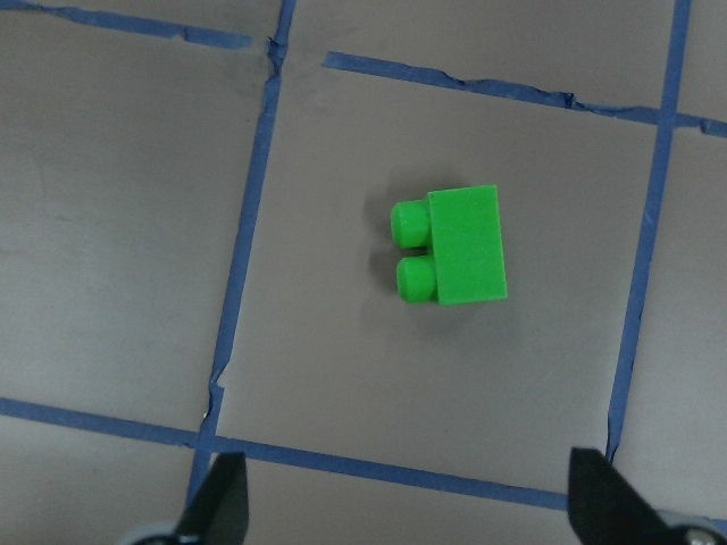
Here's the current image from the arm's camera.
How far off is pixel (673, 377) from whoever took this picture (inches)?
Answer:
Pixel (673, 377) sits about 12.8 inches away.
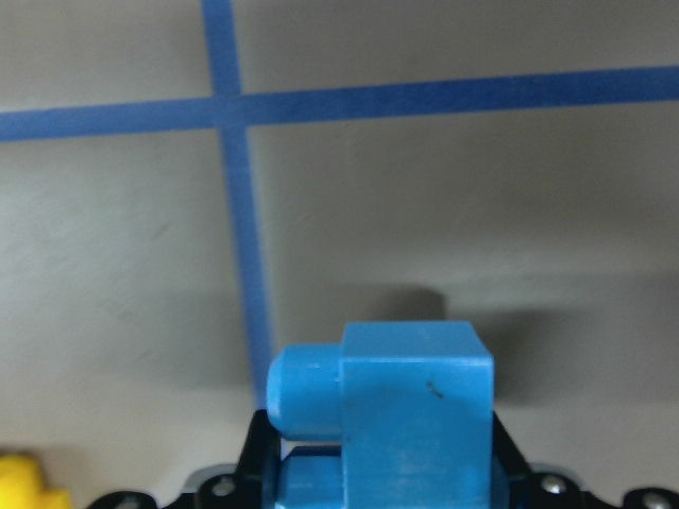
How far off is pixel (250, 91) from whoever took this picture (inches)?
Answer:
Pixel (250, 91) sits about 7.3 inches away.
